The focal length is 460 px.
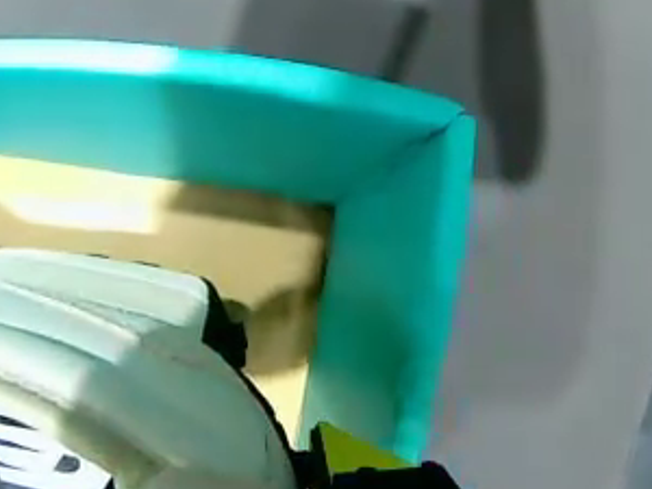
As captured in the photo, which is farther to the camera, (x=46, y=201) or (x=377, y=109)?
(x=46, y=201)

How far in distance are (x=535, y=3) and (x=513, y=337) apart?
228 mm

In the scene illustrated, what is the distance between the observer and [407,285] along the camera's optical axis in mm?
121

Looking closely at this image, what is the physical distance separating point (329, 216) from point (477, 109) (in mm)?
114

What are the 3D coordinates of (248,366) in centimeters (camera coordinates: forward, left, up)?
(23.3, 4.0, -6.4)

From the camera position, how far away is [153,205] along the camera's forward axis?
0.723 feet

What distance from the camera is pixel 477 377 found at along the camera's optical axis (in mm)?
265

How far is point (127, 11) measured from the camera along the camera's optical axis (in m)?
0.223

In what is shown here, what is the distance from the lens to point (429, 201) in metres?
0.114

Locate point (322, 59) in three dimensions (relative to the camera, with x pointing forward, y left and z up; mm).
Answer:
(243, 1, 103)

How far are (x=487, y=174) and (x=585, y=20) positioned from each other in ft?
0.523

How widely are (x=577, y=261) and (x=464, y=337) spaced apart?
0.097 meters

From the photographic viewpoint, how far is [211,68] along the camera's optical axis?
0.096 metres

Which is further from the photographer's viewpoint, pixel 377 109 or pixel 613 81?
pixel 613 81

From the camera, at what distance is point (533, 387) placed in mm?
273

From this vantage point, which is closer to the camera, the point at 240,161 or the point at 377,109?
the point at 377,109

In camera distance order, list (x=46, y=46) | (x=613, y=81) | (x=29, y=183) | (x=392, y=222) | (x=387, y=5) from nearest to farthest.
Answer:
(x=46, y=46) → (x=392, y=222) → (x=29, y=183) → (x=387, y=5) → (x=613, y=81)

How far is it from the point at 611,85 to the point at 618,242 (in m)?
0.115

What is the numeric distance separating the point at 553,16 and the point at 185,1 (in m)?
0.245

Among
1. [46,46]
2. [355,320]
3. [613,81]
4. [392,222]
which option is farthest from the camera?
[613,81]

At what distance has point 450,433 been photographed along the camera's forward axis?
0.864ft

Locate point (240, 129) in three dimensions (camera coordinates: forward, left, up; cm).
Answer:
(12.9, 2.5, 3.4)

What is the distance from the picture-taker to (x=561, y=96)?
269 mm
